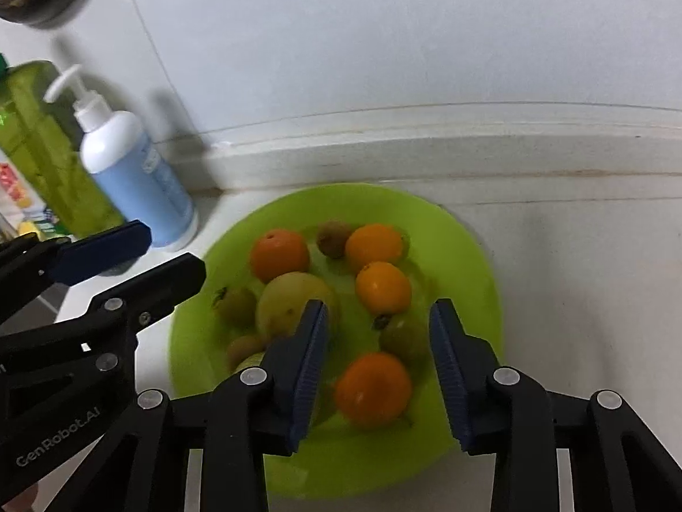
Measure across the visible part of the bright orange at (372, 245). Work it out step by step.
Real span ≈ 3.7 cm
Opposite edges: (345, 253), (401, 237)
Span in pixels = √((401 − 345)² + (253 − 237)²) = 58 px
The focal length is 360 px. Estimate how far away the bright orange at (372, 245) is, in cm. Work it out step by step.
Depth = focal length × real span ÷ span in pixels = 360 × 3.7 ÷ 58 = 23.0 cm
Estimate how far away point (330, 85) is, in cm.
25.4
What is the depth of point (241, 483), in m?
0.04
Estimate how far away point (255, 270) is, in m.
0.23
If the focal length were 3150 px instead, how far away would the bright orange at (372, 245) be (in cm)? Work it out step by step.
Depth = focal length × real span ÷ span in pixels = 3150 × 3.7 ÷ 58 = 200.9 cm
